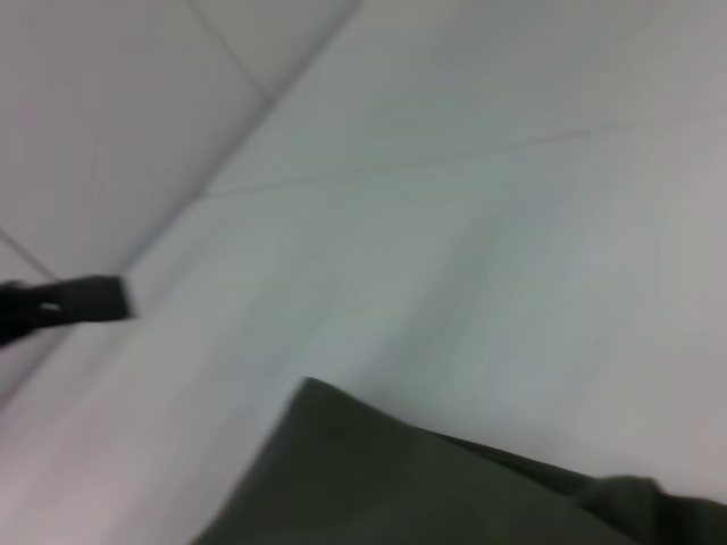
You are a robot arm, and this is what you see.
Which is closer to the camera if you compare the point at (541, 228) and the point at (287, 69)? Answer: Pretty sure it's the point at (541, 228).
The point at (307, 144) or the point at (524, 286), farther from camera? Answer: My answer is the point at (307, 144).
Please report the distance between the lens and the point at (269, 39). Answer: About 101.1 cm from the camera.
